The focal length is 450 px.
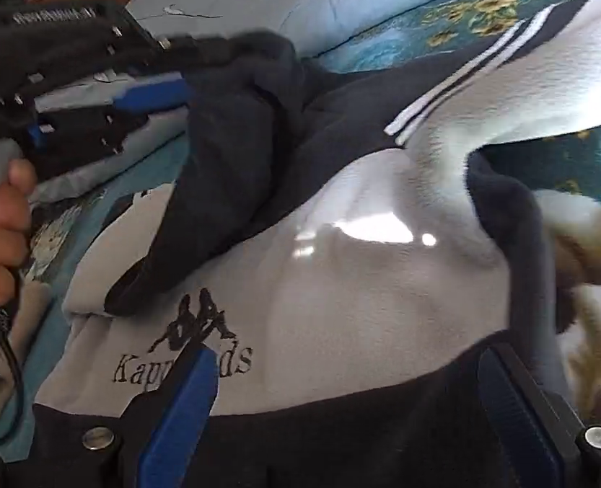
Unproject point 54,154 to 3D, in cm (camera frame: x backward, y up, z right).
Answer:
(-21.5, 4.8, -13.8)

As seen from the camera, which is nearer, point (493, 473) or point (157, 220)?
point (493, 473)

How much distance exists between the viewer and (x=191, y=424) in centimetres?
9.5

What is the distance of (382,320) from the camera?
0.180m

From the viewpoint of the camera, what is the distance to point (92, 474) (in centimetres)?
6.5

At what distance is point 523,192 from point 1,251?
216mm

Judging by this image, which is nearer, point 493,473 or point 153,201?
point 493,473

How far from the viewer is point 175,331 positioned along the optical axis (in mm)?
289

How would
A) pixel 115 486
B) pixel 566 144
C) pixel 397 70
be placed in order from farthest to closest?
pixel 397 70, pixel 566 144, pixel 115 486

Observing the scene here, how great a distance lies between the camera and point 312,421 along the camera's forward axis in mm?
169

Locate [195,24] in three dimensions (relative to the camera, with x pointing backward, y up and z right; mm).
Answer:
(-1001, 549, -275)

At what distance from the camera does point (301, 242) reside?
0.236 m

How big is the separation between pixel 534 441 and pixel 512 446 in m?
0.011

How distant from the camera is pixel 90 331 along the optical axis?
34.7 cm

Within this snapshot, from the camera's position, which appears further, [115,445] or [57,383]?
[57,383]

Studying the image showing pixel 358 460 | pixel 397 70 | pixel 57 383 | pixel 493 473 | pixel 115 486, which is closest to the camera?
pixel 115 486

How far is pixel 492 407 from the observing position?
0.097 meters

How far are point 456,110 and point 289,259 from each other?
120mm

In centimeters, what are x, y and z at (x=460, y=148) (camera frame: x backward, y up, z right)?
(-15.9, 3.7, 6.1)

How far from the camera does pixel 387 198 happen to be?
19.7 cm

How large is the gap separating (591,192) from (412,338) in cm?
10.6

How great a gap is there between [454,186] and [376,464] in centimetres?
10.8
